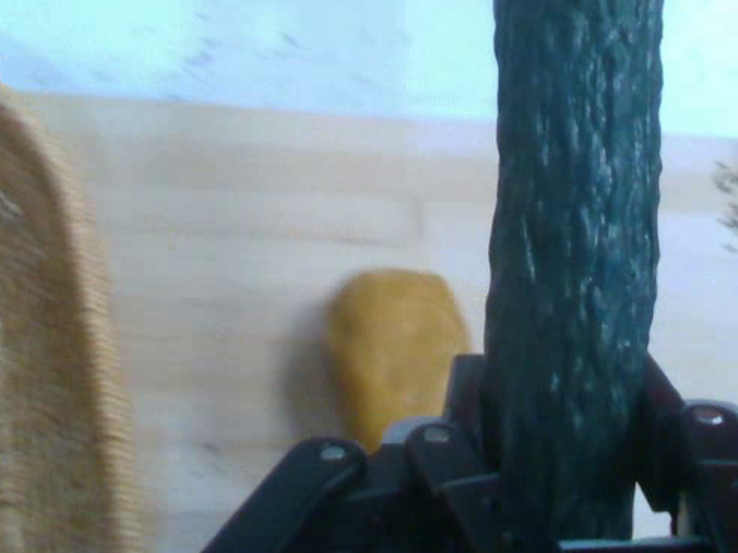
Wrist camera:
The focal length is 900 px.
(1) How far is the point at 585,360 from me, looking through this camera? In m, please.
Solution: Looks like 0.148 meters.
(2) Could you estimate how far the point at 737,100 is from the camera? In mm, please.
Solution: The depth is 485 millimeters.
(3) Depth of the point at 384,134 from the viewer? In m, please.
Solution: Maybe 0.423 meters.
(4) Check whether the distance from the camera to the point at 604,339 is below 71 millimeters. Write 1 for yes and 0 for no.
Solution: 0
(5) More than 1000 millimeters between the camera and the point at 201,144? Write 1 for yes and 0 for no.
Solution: 0
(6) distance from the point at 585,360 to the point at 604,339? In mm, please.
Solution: ~5 millimeters
